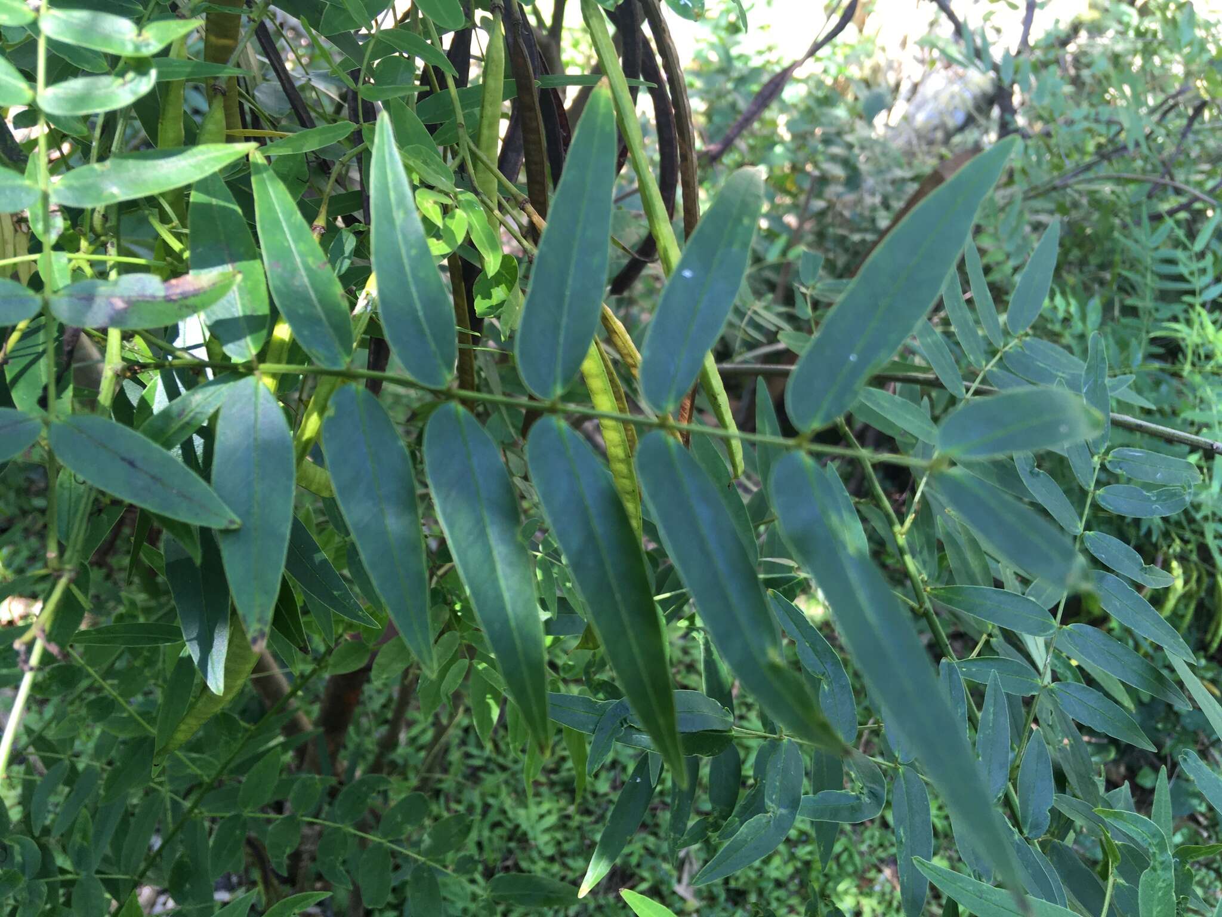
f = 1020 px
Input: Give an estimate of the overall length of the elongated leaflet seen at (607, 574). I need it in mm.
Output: 48
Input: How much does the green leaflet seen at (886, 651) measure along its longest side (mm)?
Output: 55
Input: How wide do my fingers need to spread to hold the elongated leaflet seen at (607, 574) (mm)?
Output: 9
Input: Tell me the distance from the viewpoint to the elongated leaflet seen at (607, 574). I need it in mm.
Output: 128
